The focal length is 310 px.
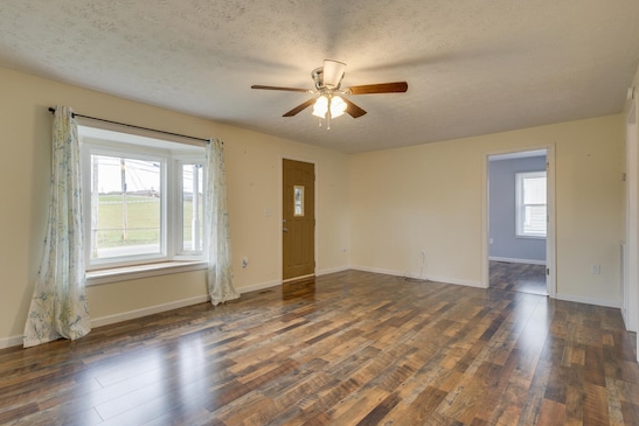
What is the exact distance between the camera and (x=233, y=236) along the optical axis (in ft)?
15.0

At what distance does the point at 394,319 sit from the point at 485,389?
1426mm

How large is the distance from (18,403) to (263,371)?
1.54 metres

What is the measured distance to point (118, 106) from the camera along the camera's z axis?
11.3 ft

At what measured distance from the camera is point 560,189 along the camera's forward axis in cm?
442

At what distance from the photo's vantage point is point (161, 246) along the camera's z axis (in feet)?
14.1

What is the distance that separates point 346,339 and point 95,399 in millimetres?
1974

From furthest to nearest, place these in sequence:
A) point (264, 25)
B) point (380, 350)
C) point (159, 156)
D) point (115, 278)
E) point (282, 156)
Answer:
point (282, 156) > point (159, 156) > point (115, 278) > point (380, 350) > point (264, 25)

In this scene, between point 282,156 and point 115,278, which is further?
point 282,156

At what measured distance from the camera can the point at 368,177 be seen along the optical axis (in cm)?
646

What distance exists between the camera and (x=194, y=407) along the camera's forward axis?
75.8 inches

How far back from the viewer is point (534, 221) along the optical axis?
737cm

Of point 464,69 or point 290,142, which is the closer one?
point 464,69

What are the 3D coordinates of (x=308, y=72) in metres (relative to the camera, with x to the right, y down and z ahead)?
(-0.10, -1.25, 2.81)

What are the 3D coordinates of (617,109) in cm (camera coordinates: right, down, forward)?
(358, -125, 384)

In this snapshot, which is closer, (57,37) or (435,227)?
(57,37)

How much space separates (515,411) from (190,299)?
361 cm

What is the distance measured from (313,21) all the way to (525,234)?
7.46m

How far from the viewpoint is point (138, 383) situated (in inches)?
86.7

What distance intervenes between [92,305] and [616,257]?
621 cm

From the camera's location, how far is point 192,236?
14.7 feet

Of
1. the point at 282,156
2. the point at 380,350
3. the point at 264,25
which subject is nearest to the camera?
the point at 264,25

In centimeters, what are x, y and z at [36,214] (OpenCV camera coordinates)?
(-269, 1, 295)
